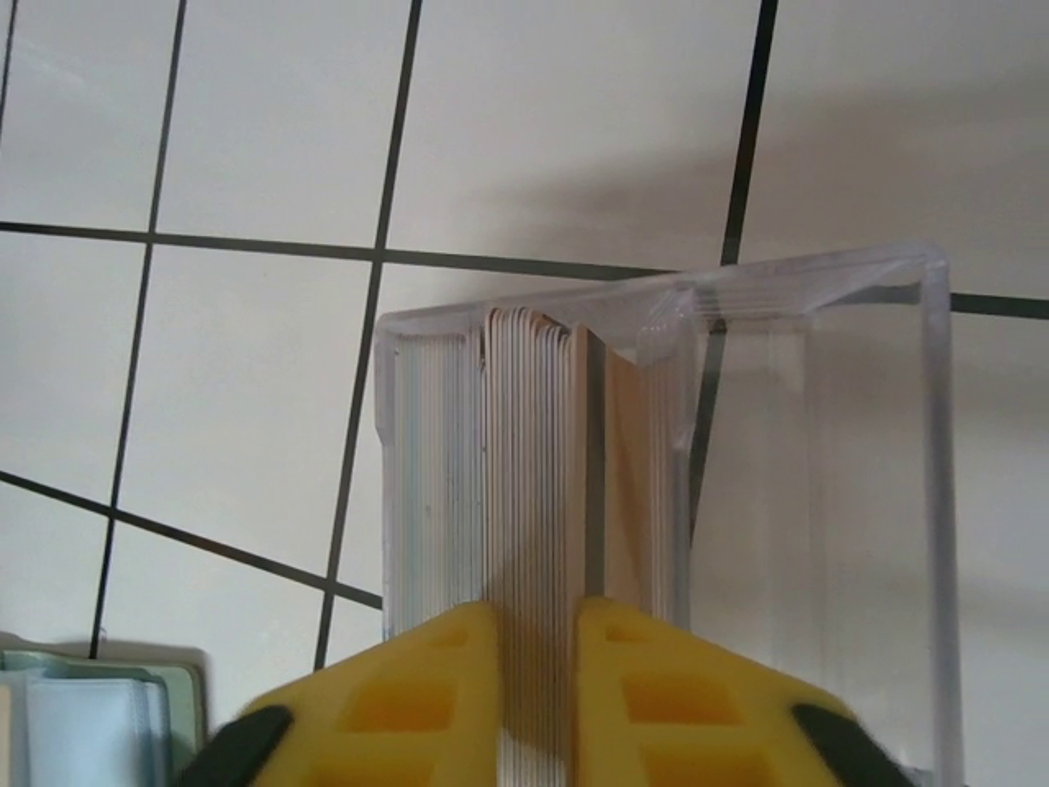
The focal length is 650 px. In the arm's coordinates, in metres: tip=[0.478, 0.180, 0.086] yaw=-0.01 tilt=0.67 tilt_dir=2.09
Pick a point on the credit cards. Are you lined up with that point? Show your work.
Credit cards: pixel (533, 474)
Going straight down, the gripper lands at: (538, 639)
Offset right in the picture ≈ 0.001 m
Offset up in the picture ≈ 0.024 m
Picture right, in the arm's axes = (cos(yaw), sin(yaw)) = (cos(-0.01), sin(-0.01)) = (1.000, -0.010)
Picture up, in the arm's axes = (-sin(yaw), cos(yaw)) = (0.010, 1.000)
Move = offset right × picture right + offset up × picture up = 0.001 × (1.000, -0.010) + 0.024 × (0.010, 1.000) = (0.001, 0.024) m
Target = tip + move = (0.478, 0.180) + (0.001, 0.024) = (0.479, 0.204) m
Length of the move = √(0.001² + 0.024²) = 0.024 m
Lined up (within 0.02 m)? 0.024 ≥ 0.02, so no
